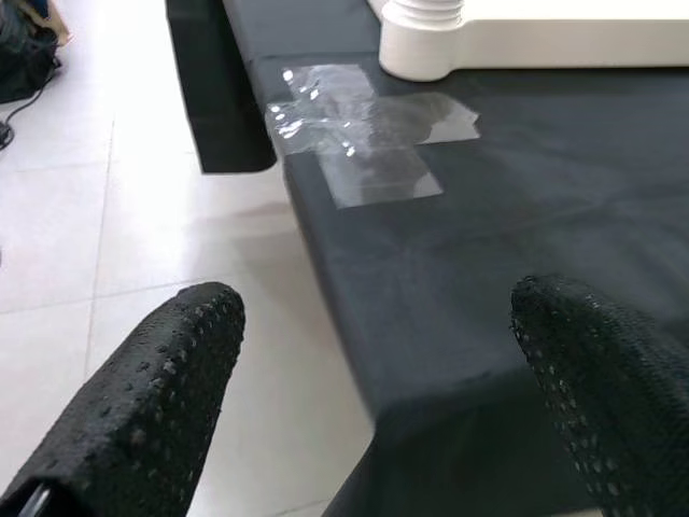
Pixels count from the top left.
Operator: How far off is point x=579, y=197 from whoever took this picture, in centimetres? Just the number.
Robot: 23.5
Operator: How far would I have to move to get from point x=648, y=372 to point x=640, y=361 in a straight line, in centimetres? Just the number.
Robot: 0.2
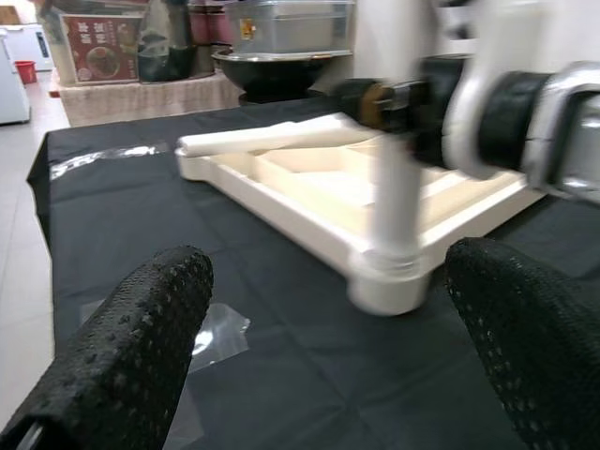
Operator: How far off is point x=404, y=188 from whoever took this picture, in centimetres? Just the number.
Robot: 24.3
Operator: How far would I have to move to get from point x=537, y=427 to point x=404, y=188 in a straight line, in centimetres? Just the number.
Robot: 18.6
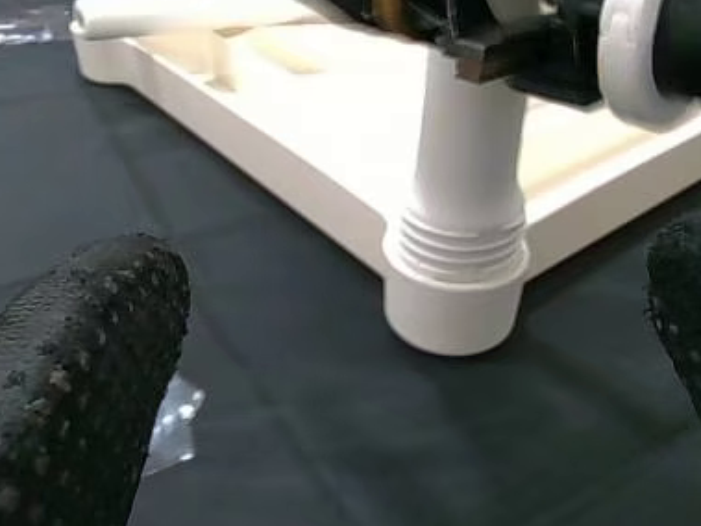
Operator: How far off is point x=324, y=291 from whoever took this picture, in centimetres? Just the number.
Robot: 31.7
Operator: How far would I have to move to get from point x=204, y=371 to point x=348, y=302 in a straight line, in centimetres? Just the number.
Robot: 6.5
